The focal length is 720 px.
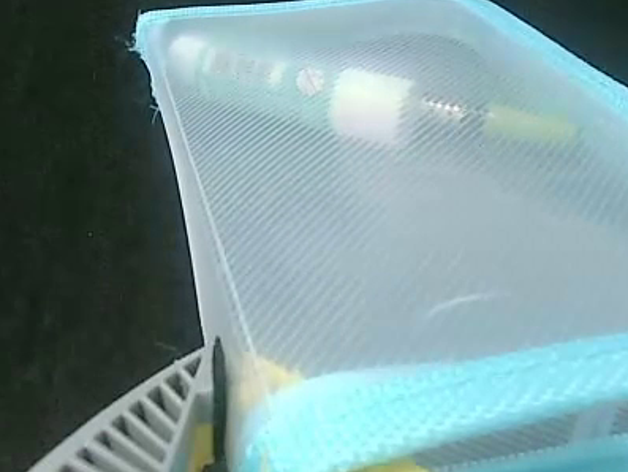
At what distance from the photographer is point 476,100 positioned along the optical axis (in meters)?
0.251

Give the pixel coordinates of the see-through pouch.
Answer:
(443, 262)

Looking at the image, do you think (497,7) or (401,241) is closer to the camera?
(401,241)

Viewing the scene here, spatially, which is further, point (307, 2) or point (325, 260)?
point (307, 2)

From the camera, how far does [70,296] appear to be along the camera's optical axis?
9.81 inches

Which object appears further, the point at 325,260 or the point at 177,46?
the point at 177,46

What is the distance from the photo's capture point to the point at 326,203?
0.216 meters

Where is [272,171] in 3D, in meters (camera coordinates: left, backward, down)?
(0.013, -0.227, -0.020)

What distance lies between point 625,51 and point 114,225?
21.0cm

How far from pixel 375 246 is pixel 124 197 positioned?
10.8cm

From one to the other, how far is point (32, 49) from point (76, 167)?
0.056m

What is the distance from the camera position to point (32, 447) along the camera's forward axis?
0.230 meters

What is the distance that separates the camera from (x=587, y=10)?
299mm

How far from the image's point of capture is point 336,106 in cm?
25.0

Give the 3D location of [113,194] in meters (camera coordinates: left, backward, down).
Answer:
(0.074, -0.264, -0.015)

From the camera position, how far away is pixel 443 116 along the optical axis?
247 millimetres

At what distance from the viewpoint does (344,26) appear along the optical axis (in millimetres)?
274

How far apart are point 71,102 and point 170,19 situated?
51 mm
